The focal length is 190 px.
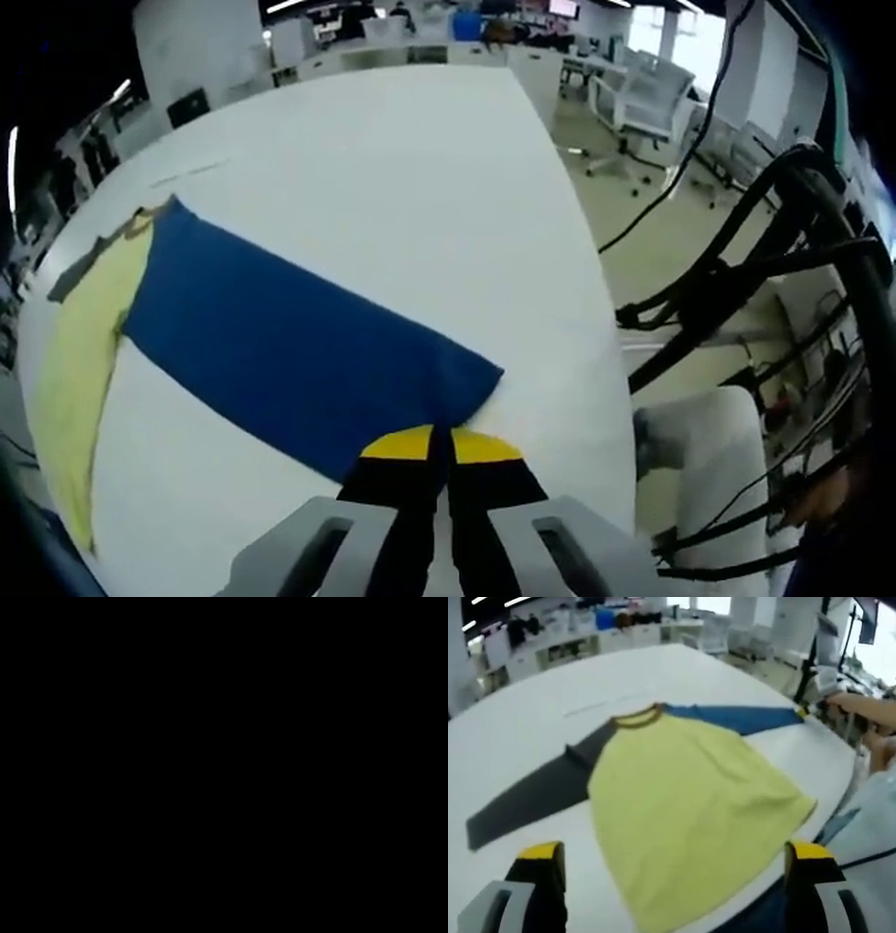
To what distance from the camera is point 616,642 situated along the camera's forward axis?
1.905 meters

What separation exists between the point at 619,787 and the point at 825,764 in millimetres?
479

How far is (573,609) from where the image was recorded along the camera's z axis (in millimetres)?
3370

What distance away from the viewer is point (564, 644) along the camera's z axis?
10.601 feet

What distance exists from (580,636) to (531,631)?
12.363ft

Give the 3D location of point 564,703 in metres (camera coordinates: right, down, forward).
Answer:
(-0.342, -0.195, 0.528)

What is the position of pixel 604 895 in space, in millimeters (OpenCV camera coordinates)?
(-88, 172, 201)

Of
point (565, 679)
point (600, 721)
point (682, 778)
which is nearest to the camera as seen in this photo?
point (682, 778)

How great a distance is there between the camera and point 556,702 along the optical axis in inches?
21.07

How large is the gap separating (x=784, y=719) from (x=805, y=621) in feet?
14.370

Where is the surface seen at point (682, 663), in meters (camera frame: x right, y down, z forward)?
(0.046, -0.445, 0.774)

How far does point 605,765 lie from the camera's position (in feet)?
1.159

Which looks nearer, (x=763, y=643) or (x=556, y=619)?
(x=763, y=643)

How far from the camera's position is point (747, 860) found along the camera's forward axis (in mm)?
238

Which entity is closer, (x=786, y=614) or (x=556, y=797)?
(x=556, y=797)

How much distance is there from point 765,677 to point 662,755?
3223mm

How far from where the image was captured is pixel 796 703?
0.755 metres

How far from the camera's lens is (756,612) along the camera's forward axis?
8.867ft

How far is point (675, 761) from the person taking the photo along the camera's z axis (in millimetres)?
365

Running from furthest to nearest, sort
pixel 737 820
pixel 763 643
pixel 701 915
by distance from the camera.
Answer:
pixel 763 643, pixel 737 820, pixel 701 915

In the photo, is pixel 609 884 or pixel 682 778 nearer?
pixel 609 884

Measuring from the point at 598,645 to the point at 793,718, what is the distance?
228.4 centimetres

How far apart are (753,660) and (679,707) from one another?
326.6cm
